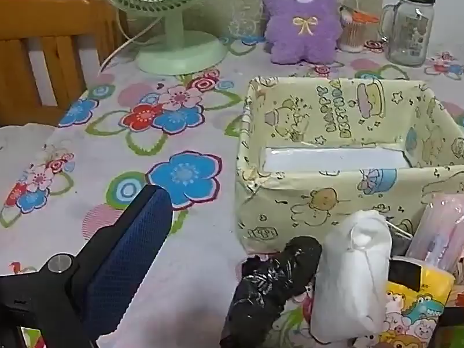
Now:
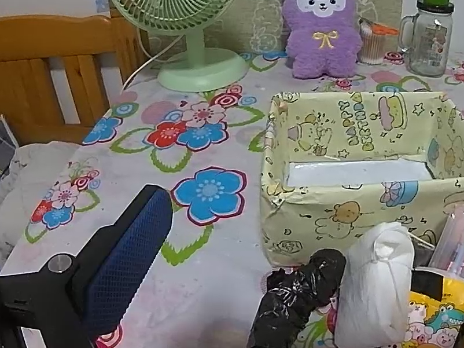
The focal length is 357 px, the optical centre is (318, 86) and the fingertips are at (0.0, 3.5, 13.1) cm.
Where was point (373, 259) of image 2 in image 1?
[350, 247]
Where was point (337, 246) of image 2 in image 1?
[313, 234]
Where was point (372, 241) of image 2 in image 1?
[349, 229]
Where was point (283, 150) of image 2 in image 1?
[260, 135]
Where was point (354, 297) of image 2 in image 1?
[331, 286]
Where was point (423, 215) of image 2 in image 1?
[401, 204]
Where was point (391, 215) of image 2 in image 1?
[369, 203]
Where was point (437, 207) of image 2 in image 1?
[415, 196]
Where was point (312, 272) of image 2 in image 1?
[287, 259]
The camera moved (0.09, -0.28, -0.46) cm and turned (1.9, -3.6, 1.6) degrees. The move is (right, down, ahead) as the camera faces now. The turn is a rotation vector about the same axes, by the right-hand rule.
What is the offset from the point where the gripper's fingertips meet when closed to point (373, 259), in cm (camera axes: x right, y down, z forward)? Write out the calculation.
Match in image 1: (350, 247)
Lens distortion: too large to triangulate
Depth ≈ 21.9 cm
Right of the camera ≈ 3.8 cm
Down from the camera ≈ 11.6 cm
From the fingertips = (right, down, depth) - fingertips = (3.8, 11.6, 21.9) - (0.0, 3.5, 13.1) = (3.8, 8.1, 8.8) cm
Between the fingers? no
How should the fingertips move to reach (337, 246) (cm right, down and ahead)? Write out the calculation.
Match in image 1: (313, 234)
Lens distortion: too large to triangulate
Depth ≈ 27.7 cm
Right of the camera ≈ 1.6 cm
Down from the camera ≈ 13.4 cm
From the fingertips = (right, down, depth) - fingertips = (1.6, 13.4, 27.7) - (0.0, 3.5, 13.1) = (1.6, 9.9, 14.6) cm
Between the fingers? no
